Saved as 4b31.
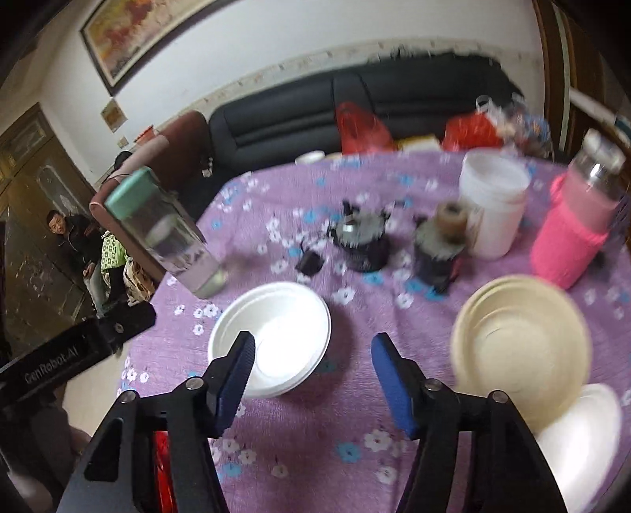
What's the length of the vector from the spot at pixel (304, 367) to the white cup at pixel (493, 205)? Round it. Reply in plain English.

The direct distance between the spot at pixel (304, 367) and the white cup at pixel (493, 205) works out to 23cm.

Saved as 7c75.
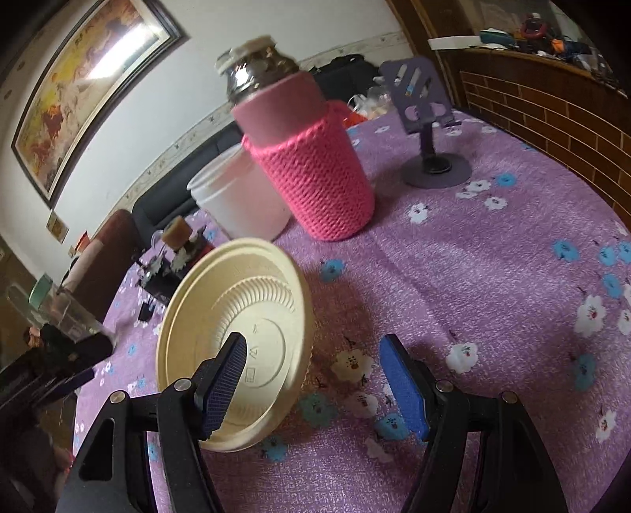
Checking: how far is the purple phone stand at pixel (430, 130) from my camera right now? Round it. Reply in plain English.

From the lens, the purple phone stand at pixel (430, 130) is about 20cm away.

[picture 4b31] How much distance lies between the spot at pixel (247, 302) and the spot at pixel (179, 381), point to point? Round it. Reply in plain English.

The real-world distance between the spot at pixel (247, 302) and the spot at pixel (179, 381) is approximately 16cm.

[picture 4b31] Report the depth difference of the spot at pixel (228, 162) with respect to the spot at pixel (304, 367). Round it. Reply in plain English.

Along the optical axis, the spot at pixel (228, 162) is offset behind the spot at pixel (304, 367) by 111cm.

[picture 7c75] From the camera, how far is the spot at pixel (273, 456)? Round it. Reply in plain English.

As far as I can tell, the spot at pixel (273, 456) is 12cm from the camera.

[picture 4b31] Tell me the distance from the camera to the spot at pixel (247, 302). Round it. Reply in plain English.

The estimated depth of the spot at pixel (247, 302) from the camera is 27cm.

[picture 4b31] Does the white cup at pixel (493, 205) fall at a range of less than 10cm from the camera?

nope

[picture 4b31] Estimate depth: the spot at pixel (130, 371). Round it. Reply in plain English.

The distance between the lens and the spot at pixel (130, 371) is 30cm.

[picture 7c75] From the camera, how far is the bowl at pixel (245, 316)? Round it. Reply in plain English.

The depth at the bowl at pixel (245, 316) is 20cm.

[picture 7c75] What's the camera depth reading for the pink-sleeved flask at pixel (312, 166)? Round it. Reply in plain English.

From the lens, the pink-sleeved flask at pixel (312, 166) is about 16cm away.

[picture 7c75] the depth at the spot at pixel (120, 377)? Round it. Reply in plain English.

As far as I can tell, the spot at pixel (120, 377) is 27cm from the camera.

